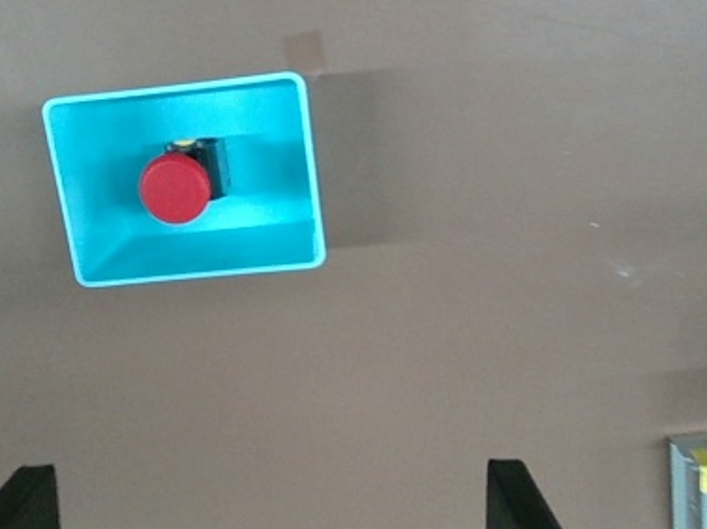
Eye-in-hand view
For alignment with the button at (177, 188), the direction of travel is left.
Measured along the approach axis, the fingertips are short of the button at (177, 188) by 9.2 inches.
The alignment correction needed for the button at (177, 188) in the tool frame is 2.7 inches left and 2.0 inches up.
